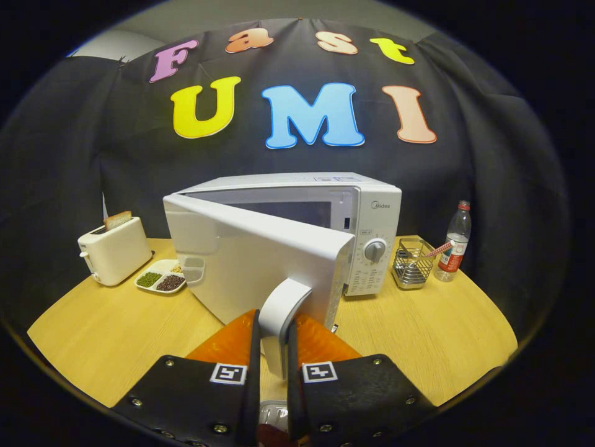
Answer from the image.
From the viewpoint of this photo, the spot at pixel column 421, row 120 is 53.5 cm away.
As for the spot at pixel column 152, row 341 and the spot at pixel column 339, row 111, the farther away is the spot at pixel column 339, row 111.
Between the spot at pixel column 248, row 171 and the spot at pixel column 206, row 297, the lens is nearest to the spot at pixel column 206, row 297.
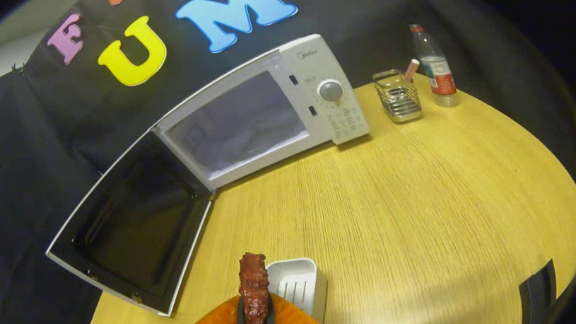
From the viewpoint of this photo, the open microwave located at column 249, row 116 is 44.3 cm away.
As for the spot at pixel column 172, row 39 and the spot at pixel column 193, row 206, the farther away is the spot at pixel column 172, row 39.
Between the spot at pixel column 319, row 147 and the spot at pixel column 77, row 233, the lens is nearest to the spot at pixel column 77, row 233.
